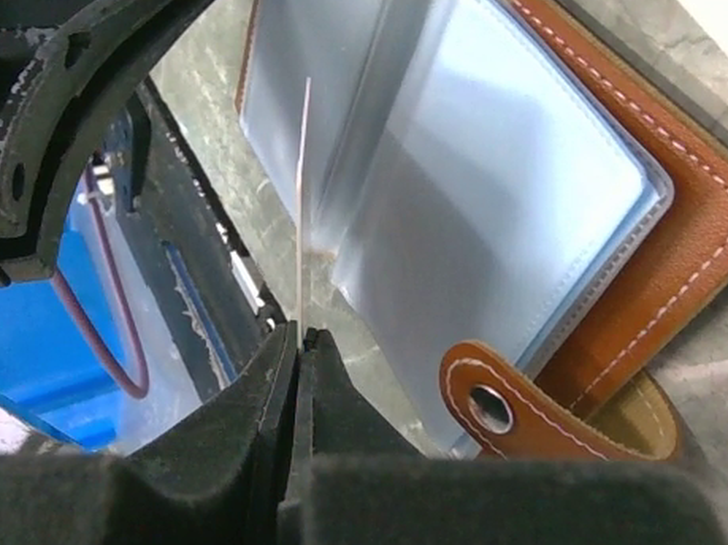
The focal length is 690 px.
Prompt: Which is the more faraway one, the surface at column 348, row 3 or the surface at column 570, row 503?
Response: Probably the surface at column 348, row 3.

Prompt: Estimate how far the surface at column 61, row 349 lies from the surface at column 400, row 99 in the physical scene. Use m.
Response: The distance is about 0.457 m.

Prompt: The surface at column 433, row 22 further away than the surface at column 61, row 349?
Response: No.

Prompt: I'd like to know the distance between the surface at column 348, row 3 and the surface at column 443, row 87. Use m.
Response: It comes to 0.033 m.

Prompt: If I'm looking through this camera, how far away is the surface at column 443, row 189 (m)?
Response: I'd estimate 0.146 m.

Prompt: If I drew a straight line from the surface at column 433, row 22 to the surface at column 443, row 189, how long would it be (m)?
Response: Best guess: 0.034 m.

Prompt: Give me the range from the camera to the surface at column 443, row 87. Use m.
Response: It's about 0.140 m away.

